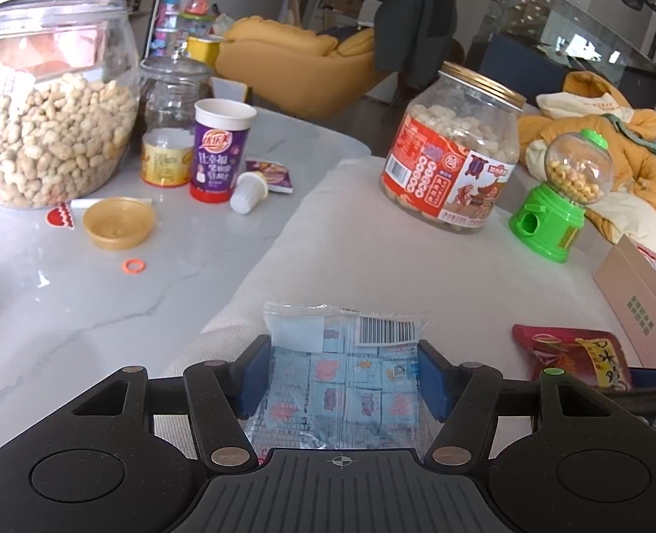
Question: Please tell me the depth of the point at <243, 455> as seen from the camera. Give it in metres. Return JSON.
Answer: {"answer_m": 0.062}

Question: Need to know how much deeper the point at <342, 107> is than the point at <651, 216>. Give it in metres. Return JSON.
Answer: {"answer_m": 0.889}

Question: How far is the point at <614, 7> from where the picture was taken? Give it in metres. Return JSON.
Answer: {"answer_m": 1.627}

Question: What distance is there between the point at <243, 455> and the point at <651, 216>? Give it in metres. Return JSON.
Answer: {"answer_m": 1.129}

